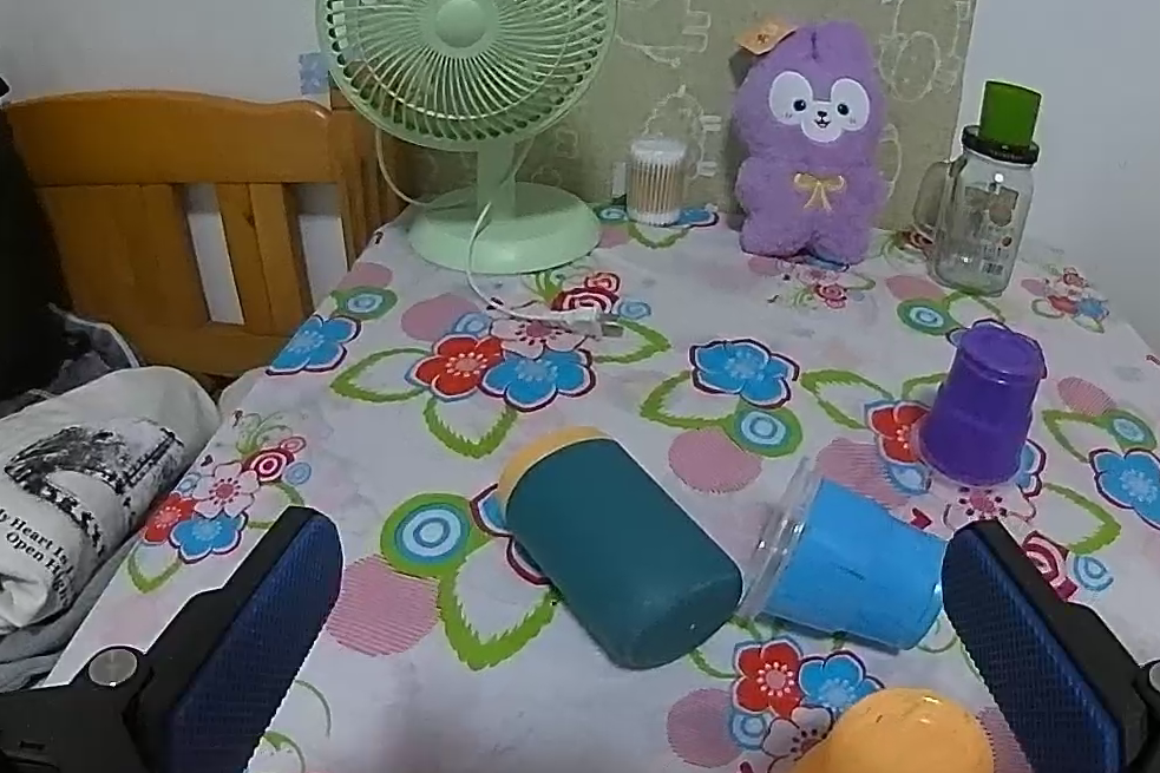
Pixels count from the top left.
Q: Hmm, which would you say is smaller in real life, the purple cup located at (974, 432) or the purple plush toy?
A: the purple cup
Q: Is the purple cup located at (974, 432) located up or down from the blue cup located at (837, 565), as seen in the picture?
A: up
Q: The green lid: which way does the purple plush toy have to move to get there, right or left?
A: right
